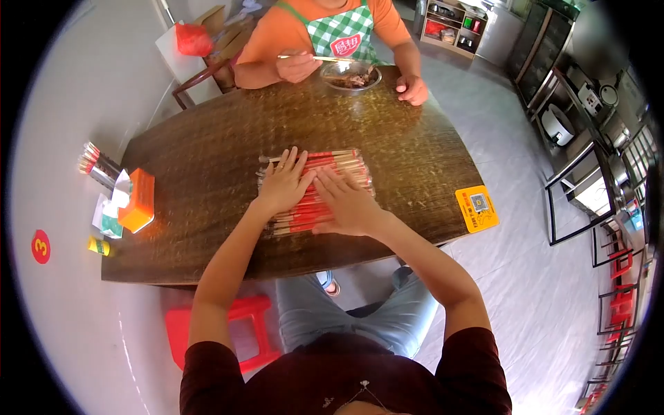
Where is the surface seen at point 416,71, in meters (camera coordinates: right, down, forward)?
(0.239, -0.408, 0.518)

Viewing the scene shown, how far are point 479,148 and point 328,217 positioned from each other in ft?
4.70

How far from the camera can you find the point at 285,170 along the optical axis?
407mm

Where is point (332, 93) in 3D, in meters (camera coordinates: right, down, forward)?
(-0.015, -0.316, 0.540)

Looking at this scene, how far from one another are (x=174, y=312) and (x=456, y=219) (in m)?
0.98

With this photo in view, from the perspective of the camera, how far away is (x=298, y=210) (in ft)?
1.30

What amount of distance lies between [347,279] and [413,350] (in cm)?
61.4

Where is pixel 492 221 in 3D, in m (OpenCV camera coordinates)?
(0.346, 0.035, 0.382)

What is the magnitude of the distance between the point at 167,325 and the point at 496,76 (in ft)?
11.84

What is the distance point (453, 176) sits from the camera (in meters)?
0.43

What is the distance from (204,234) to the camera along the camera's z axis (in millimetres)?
388

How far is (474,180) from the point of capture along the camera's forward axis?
0.42 m

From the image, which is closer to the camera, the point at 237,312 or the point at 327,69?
the point at 327,69

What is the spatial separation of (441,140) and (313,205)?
13.90 inches

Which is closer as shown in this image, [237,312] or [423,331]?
[423,331]

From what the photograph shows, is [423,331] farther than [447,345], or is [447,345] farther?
[423,331]

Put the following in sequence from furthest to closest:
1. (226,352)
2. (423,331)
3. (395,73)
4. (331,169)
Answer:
(395,73)
(423,331)
(331,169)
(226,352)

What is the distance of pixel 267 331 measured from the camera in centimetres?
79.9

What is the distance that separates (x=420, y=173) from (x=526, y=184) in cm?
142.9

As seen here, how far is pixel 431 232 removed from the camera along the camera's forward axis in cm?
36.6

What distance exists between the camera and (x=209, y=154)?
470 mm

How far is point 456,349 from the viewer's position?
0.695 ft

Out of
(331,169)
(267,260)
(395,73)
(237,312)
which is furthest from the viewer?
(237,312)
